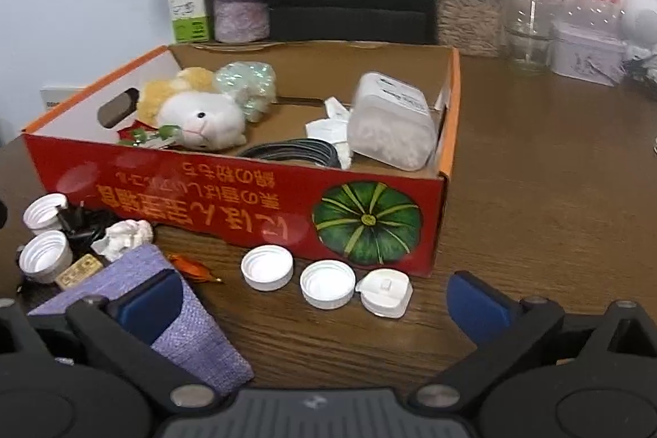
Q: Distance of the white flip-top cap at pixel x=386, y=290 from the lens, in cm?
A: That's 21.6 centimetres.
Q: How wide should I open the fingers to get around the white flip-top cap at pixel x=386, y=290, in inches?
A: It's about 1.1 inches across.
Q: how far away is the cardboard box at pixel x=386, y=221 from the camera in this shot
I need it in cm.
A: Around 21.4 centimetres.
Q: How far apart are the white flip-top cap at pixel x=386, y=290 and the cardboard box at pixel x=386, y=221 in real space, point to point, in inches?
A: Estimated: 1.5 inches.
